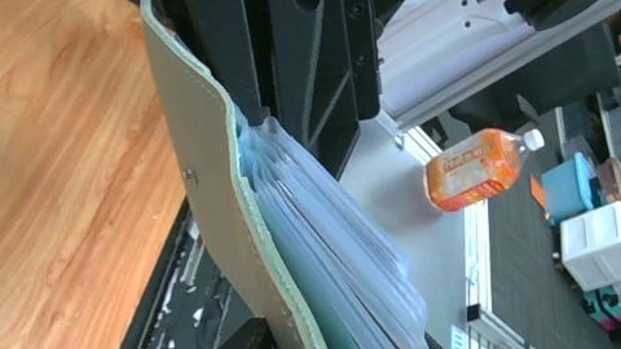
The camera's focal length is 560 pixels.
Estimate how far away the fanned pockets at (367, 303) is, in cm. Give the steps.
Physical size ~ 2.2 cm
Opposite edges: (318, 322), (413, 286)
Apparent size = sqrt((413 - 318)**2 + (322 - 286)**2) = 102 px
Distance from the camera = focal length * physical size / apparent size = 560 * 2.2 / 102 = 12.1 cm
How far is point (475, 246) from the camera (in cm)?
105.7
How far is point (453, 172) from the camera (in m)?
0.944
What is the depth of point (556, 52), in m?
2.504
